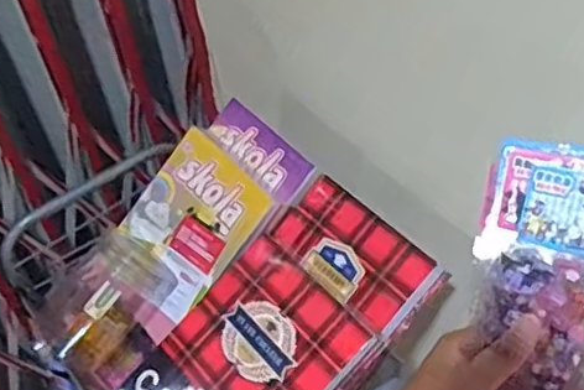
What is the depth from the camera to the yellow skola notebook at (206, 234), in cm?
85.1
